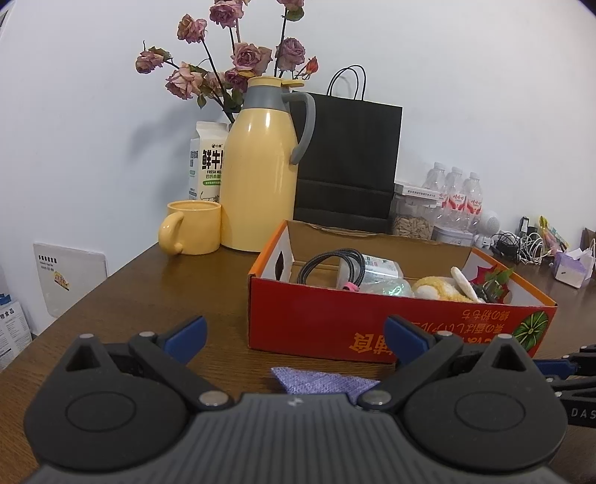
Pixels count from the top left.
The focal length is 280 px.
**Question:** Need to know if the spot at column 98, row 173 is further from the camera than the spot at column 95, row 300. True or false?
**Answer:** true

**Question:** Tell me which of the spot at column 270, row 296 and the spot at column 295, row 175 sits nearer to the lens.
**Answer:** the spot at column 270, row 296

**Question:** The spot at column 295, row 175 and the spot at column 316, row 335: distance? A rough figure will do.
**Answer:** 331 millimeters

**Question:** At what distance from the camera does the spot at column 341, row 127 appear? A rough figure will do.
**Answer:** 567 millimeters

